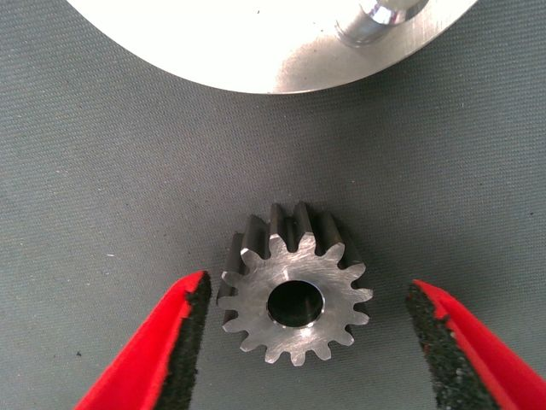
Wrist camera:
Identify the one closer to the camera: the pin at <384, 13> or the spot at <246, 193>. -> The pin at <384, 13>
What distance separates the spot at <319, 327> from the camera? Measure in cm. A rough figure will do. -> 9 cm
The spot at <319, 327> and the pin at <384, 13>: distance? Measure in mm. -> 75 mm
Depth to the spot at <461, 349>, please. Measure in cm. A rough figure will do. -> 7 cm
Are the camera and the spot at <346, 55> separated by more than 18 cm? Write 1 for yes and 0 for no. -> 0
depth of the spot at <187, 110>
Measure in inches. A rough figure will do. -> 4 in
